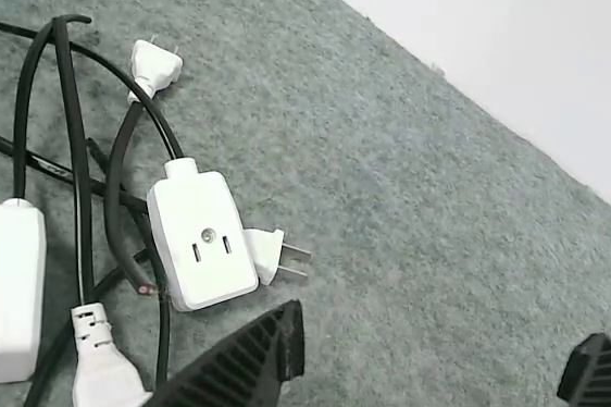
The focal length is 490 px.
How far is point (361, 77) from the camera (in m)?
0.365
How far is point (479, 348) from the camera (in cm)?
26.4
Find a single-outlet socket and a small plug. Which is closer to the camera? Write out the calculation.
Single-outlet socket: at (204, 248), depth ~ 19.9 cm
Small plug: at (271, 255), depth ~ 22.0 cm
Compare the depths: 19.9 < 22.0
Answer: single-outlet socket
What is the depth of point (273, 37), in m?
0.341
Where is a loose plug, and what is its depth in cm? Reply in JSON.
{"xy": [100, 377], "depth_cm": 16.0}
